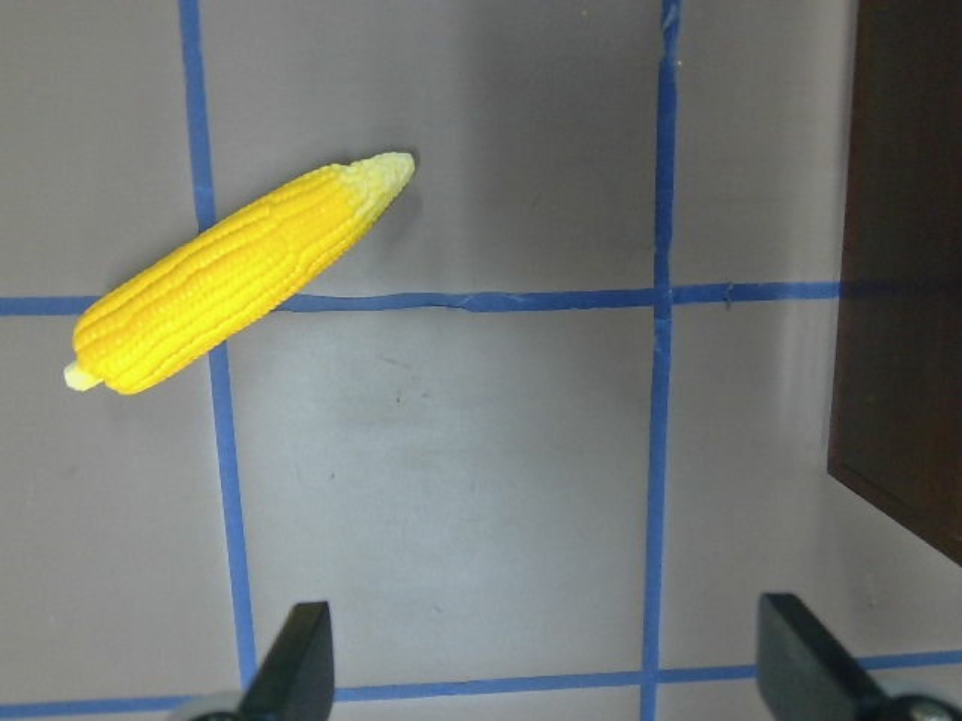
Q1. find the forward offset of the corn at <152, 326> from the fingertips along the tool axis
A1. roughly 167 millimeters

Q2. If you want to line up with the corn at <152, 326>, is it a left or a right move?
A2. left

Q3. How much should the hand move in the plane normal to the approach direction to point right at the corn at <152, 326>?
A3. 167 millimeters to the left; 56 millimeters up

